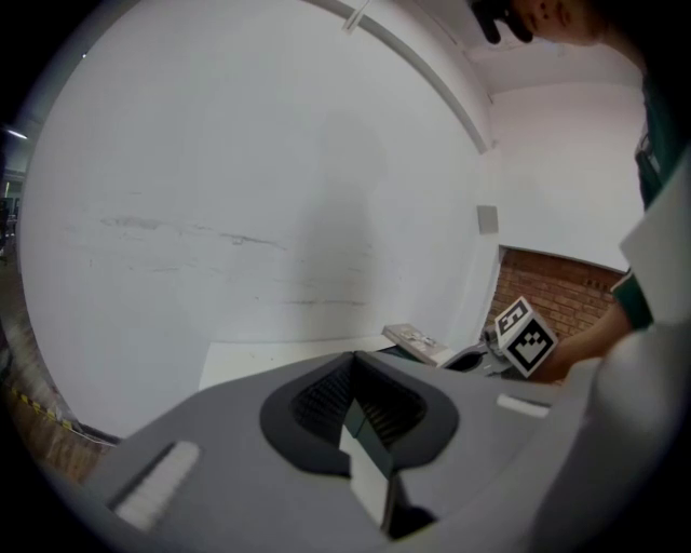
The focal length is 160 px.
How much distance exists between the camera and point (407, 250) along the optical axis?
63.7 cm

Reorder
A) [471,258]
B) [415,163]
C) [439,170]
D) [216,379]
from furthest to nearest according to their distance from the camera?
[471,258], [439,170], [415,163], [216,379]

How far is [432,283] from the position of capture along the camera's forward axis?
79.2 centimetres

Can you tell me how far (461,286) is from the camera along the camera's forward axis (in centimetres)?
102.1

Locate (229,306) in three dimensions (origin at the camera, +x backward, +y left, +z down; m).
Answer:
(-0.359, 0.299, 0.078)

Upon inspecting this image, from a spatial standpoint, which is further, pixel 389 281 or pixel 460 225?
pixel 460 225

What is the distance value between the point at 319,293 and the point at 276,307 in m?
0.128

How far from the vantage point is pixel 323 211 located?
0.432m

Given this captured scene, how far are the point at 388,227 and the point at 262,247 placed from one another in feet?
1.356

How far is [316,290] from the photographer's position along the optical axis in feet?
1.562

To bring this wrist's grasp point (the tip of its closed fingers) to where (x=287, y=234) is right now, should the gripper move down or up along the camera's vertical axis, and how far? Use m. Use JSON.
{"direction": "up", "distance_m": 0.159}

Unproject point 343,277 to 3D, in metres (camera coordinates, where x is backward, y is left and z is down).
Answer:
(-0.513, 0.010, 0.004)

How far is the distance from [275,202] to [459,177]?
996 mm

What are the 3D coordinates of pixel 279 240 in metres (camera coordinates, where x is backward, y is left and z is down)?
(-0.392, 0.172, -0.091)

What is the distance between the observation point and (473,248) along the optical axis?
3.329 ft

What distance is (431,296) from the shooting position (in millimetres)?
815

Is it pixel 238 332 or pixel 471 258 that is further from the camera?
pixel 471 258

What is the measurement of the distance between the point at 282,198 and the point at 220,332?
15.18 inches

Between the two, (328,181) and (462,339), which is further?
(462,339)

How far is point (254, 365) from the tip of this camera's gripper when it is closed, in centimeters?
35.5

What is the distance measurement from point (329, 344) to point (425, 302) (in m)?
0.556

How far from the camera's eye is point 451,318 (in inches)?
41.44

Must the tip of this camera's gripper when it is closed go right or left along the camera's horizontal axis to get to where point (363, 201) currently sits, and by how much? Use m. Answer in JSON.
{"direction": "right", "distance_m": 0.044}

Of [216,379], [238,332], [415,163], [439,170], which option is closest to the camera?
[216,379]

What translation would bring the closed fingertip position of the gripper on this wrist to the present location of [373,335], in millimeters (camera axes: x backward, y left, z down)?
(-536, -100, 193)

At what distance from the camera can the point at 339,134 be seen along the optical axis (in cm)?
39.2

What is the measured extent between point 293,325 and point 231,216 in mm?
337
